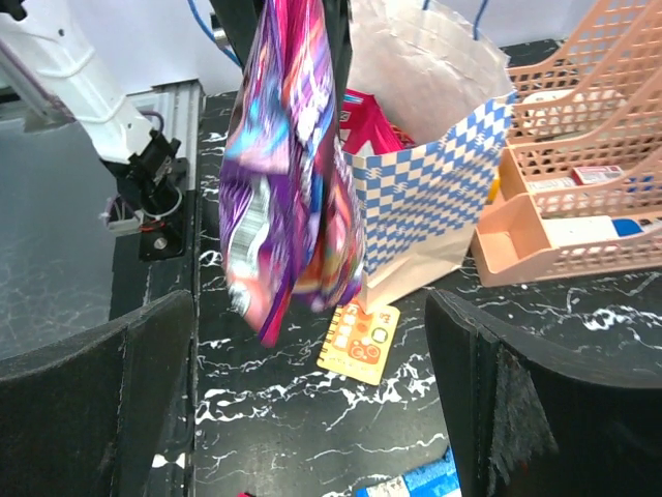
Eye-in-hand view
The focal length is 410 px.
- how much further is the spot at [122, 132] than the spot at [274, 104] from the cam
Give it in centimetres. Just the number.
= 37.2
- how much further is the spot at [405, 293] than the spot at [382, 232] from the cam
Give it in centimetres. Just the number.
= 15.1
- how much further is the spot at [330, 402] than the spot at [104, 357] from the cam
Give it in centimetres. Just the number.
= 40.4
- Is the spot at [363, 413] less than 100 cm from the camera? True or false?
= True
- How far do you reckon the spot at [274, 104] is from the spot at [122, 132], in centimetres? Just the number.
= 45.4
